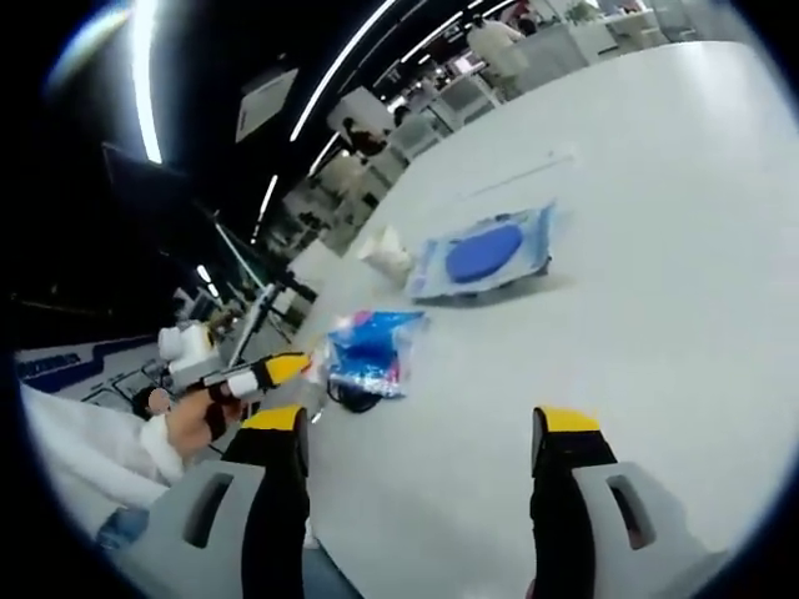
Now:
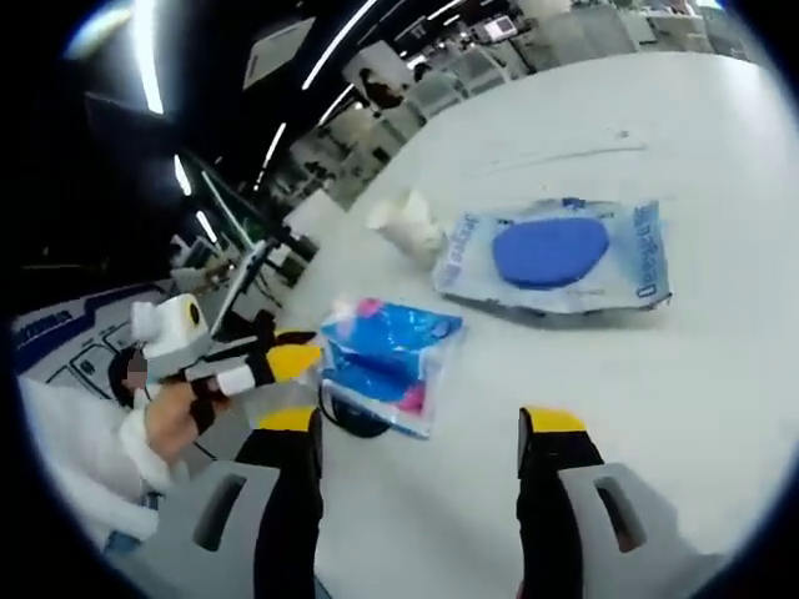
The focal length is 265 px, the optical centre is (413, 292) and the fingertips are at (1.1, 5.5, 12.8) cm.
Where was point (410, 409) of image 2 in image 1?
[391, 378]
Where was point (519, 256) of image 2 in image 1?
[463, 261]
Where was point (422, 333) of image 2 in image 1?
[396, 322]
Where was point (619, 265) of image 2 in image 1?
[525, 251]
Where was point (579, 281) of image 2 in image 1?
[500, 268]
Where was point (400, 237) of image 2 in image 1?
[380, 263]
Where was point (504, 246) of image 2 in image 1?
[454, 257]
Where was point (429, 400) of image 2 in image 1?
[405, 369]
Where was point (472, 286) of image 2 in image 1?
[432, 289]
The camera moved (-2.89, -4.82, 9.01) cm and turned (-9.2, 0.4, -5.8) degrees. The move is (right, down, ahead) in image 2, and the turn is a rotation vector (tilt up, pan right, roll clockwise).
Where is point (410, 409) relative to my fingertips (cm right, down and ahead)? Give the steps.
Same point in image 1: (391, 378)
Lens distortion: small
Without the rotation = (391, 378) rotated by (9.2, -0.4, 5.8) degrees = (384, 330)
Parallax in y = 330 − 409 = -79 px
Pixels from centre = 330 − 292 = 38 px
Depth = (focal length × move down − pixels from centre × move ahead) ÷ parallax = (265 × (-4.82) − 38 × 9.01) ÷ (-79) = (-1277.3 − 342.38) ÷ (-79) = -1619.68 ÷ (-79) = 20.5 cm
Right of the camera ≈ -0.3 cm
Down from the camera ≈ 9.8 cm
From the fingertips = (right, down, depth) − fingertips = (-0.3, 9.8, 20.5) − (1.1, 5.5, 12.8) = (-1.4, 4.3, 7.7) cm
If I closed now, would that point be between the fingertips? no
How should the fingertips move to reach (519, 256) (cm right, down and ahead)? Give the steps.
Same point in image 1: (463, 261)
Lens distortion: too large to triangulate
Estimated depth ≈ 21.0 cm
Right of the camera ≈ 9.0 cm
Down from the camera ≈ -3.1 cm
From the fingertips = (right, down, depth) − fingertips = (9.0, -3.1, 21.0) − (1.1, 5.5, 12.8) = (7.9, -8.6, 8.2) cm
If I closed now, would that point be between the fingertips? no
